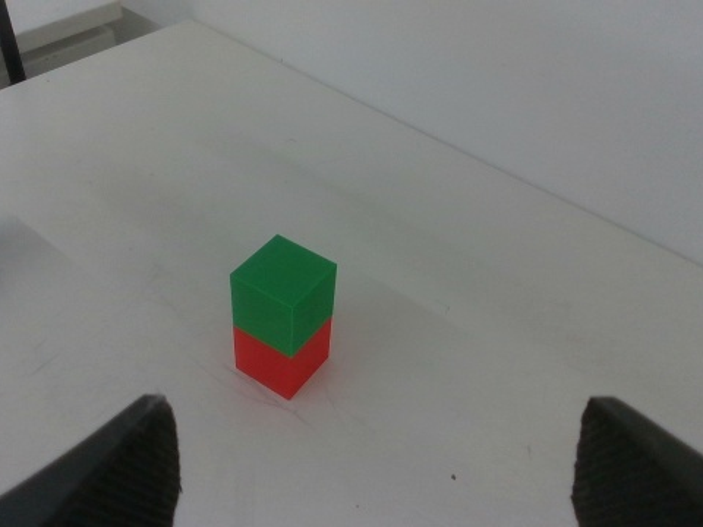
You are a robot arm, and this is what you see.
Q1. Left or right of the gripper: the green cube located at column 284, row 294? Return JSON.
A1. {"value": "left"}

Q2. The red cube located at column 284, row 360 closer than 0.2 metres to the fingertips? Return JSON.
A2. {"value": false}

